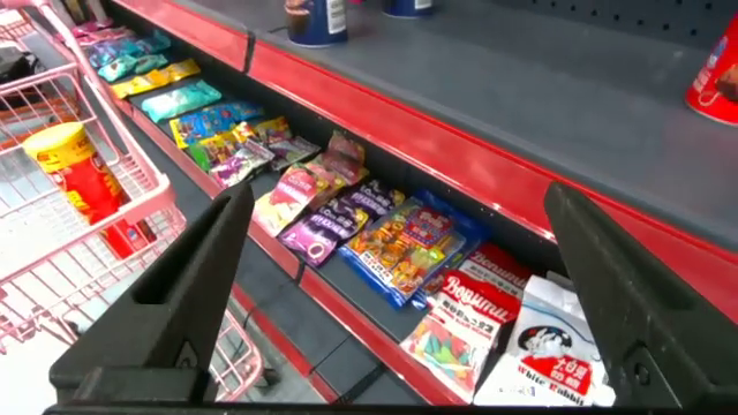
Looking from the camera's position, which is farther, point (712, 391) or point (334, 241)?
point (334, 241)

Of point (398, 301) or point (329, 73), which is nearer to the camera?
point (329, 73)

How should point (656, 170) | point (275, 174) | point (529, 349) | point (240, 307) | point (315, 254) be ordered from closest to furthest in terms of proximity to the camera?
point (656, 170), point (529, 349), point (315, 254), point (275, 174), point (240, 307)

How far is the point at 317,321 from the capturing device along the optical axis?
1.045m

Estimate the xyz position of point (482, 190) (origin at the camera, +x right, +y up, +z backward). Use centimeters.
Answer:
(7.8, 1.3, -26.3)

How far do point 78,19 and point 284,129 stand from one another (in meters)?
1.318

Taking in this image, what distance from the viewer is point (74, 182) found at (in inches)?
19.09

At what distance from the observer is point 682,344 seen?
0.230 ft

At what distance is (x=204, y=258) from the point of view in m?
0.091

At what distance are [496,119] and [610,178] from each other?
0.087 m

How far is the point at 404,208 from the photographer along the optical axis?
74.6 centimetres

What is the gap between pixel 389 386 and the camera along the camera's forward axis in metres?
0.920

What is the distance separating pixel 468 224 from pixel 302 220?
1.063ft

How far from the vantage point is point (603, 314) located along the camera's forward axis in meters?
0.095

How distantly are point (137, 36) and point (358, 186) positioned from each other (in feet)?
4.133

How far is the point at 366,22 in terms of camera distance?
1.449ft

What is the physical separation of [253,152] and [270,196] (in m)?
0.154

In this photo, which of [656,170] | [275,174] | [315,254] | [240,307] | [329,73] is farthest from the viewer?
[240,307]

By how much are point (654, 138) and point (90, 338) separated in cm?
32.9

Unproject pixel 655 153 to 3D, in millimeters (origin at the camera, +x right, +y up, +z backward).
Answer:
(191, 37, -253)

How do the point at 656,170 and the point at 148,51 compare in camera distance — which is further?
the point at 148,51

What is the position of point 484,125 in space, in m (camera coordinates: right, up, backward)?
(0.081, 0.059, -0.266)

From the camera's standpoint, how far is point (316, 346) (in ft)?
3.275
